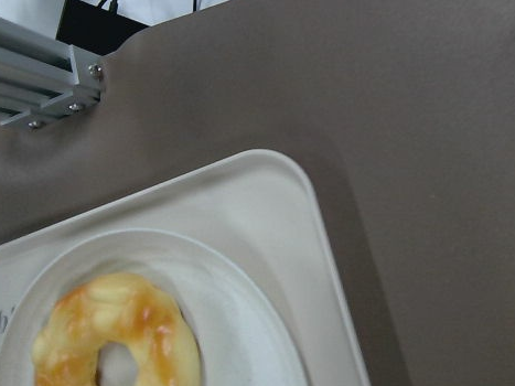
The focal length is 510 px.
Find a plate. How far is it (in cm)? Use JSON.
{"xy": [251, 365], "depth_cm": 27.3}
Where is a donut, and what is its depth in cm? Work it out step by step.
Location: (115, 309)
Edges: (33, 343), (195, 343)
Span in the image = 195 - 33 = 162 px
Physical span ~ 9.4 cm
Distance from the camera = focal length * physical span / span in the image = 510 * 9.4 / 162 = 29.6 cm
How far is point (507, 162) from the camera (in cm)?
25.1
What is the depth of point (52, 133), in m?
0.34
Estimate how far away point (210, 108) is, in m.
0.31
